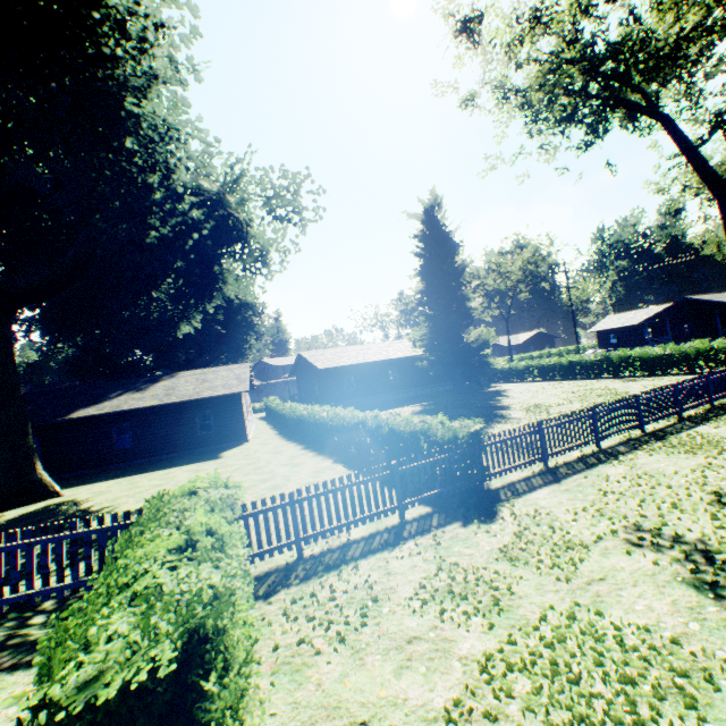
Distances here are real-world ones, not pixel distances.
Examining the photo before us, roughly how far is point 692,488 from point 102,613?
10.7 meters

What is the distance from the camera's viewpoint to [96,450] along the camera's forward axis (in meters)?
23.0

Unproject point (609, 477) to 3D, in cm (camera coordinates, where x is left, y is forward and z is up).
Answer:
(-635, 934, -293)

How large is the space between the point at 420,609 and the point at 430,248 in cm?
3433

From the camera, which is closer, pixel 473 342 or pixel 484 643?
pixel 484 643

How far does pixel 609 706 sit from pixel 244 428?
2426 cm

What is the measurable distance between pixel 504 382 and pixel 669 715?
3932cm

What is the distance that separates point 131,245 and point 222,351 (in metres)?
28.8

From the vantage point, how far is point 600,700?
144 inches

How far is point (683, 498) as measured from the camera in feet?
24.9

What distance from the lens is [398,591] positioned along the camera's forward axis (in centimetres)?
595

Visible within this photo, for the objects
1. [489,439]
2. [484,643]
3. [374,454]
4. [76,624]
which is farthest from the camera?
[374,454]

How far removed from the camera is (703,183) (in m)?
14.6

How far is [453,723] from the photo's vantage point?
144 inches

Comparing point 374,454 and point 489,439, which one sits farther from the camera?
point 374,454

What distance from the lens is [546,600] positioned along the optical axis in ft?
17.1

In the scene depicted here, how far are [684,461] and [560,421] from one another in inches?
118

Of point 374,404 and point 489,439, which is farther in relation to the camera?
point 374,404

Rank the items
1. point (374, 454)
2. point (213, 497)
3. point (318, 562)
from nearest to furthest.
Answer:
point (213, 497) < point (318, 562) < point (374, 454)

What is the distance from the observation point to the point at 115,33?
11.2 metres

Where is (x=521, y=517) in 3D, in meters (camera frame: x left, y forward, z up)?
(-3.42, 7.86, -3.35)

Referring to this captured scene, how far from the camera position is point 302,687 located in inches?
172

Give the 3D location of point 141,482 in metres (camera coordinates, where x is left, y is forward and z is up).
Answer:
(10.67, 17.47, -5.76)
